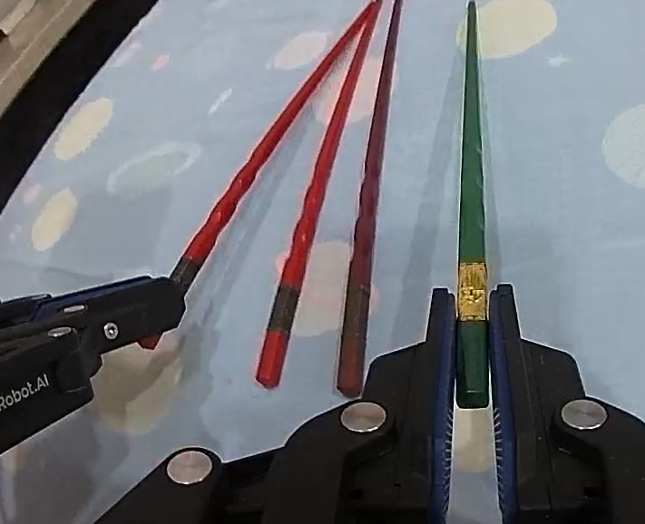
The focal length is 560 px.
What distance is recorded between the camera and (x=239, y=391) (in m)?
0.21

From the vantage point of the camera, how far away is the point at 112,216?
31.3cm

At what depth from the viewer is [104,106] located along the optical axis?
1.322ft

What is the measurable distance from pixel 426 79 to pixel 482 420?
164 mm

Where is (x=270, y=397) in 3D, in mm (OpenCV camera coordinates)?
(-20, 49, 200)

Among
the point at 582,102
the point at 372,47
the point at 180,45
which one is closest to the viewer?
the point at 582,102

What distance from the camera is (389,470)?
0.07 m

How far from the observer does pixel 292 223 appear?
9.54 inches

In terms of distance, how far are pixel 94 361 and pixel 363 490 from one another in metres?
0.11

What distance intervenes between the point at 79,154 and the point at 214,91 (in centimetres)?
12.2

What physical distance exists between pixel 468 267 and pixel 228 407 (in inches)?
4.59

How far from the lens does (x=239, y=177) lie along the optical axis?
267mm

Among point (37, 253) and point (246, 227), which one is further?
point (37, 253)

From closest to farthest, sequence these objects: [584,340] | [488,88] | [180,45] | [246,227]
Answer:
1. [584,340]
2. [488,88]
3. [246,227]
4. [180,45]

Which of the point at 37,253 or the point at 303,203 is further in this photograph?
the point at 37,253

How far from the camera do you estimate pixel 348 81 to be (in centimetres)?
27.5

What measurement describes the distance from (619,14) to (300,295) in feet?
0.64

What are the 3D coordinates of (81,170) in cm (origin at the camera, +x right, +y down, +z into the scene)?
(-17.1, -5.5, 36.3)

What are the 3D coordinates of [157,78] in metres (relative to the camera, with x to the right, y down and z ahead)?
(-0.127, -0.127, 0.386)

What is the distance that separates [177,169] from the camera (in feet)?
1.01

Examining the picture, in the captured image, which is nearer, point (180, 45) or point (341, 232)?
point (341, 232)

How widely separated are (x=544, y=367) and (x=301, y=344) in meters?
0.13

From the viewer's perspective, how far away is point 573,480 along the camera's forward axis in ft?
0.21
